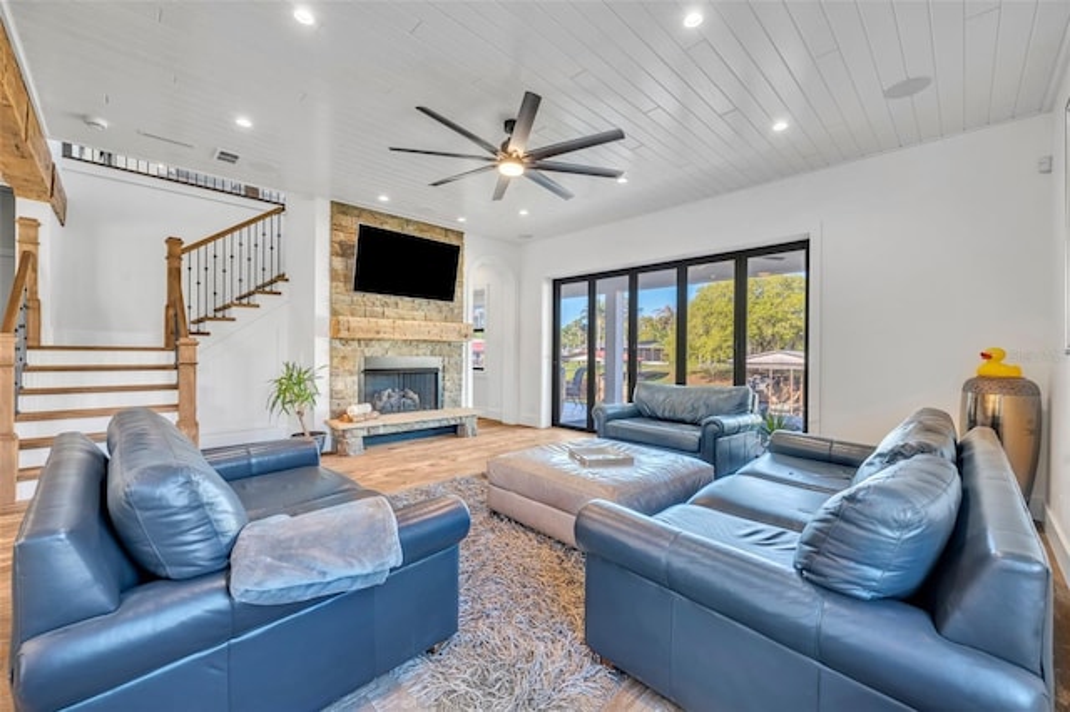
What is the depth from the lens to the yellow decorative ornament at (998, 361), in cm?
326.6
